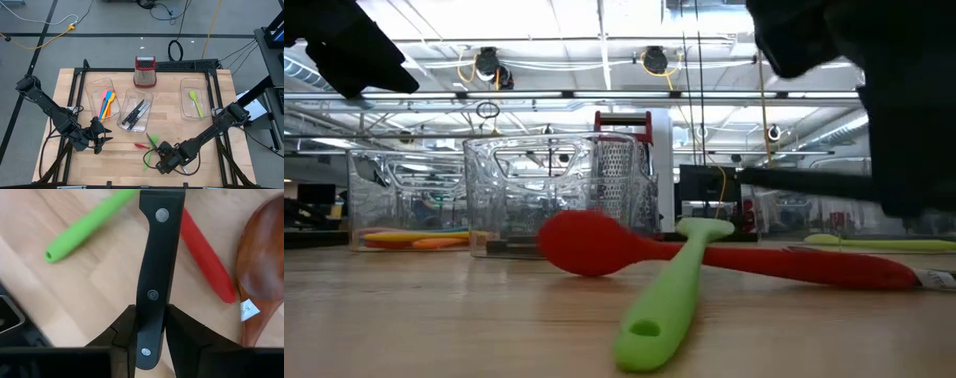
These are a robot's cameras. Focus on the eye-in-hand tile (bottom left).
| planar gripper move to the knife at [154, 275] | 0.1 cm to the right / 2.7 cm up |
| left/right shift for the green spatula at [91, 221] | 4.5 cm to the left |
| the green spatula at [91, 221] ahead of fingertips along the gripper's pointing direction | 6.0 cm |
